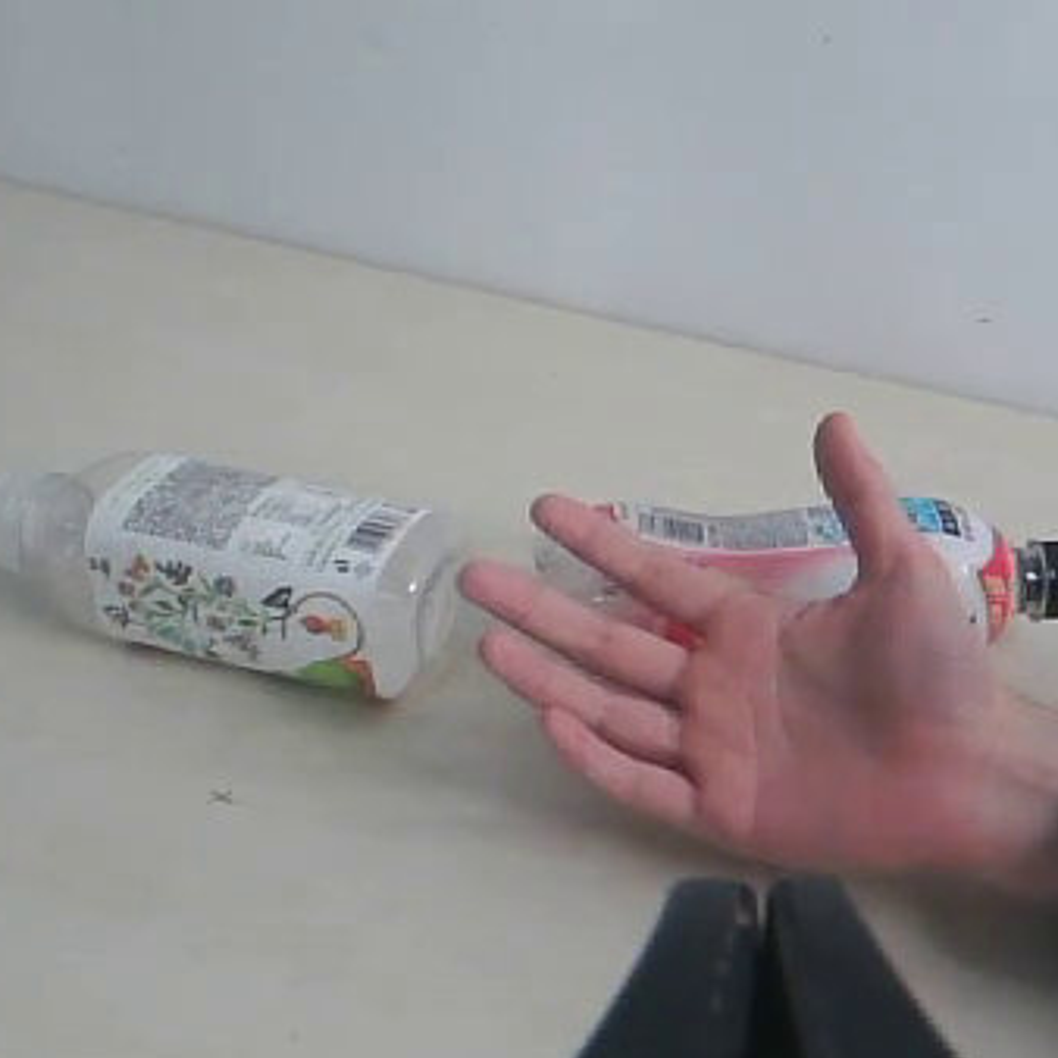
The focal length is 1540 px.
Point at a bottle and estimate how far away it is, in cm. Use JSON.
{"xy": [314, 583], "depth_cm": 53.3}
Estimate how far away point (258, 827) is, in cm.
51.5
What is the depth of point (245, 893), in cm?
49.2
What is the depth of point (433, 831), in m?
0.52
